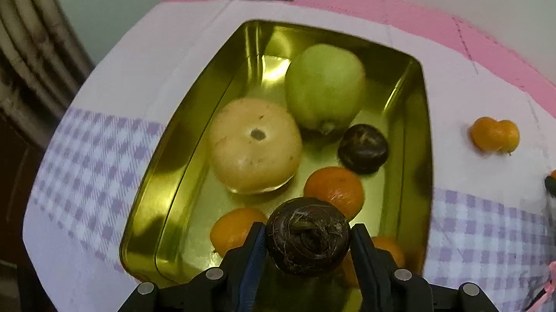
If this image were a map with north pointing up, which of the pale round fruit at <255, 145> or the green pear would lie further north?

the green pear

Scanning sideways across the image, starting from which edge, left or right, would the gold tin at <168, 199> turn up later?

right

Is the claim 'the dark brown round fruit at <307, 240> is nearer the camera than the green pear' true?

yes

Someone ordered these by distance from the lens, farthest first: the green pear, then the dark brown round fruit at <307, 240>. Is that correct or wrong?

correct

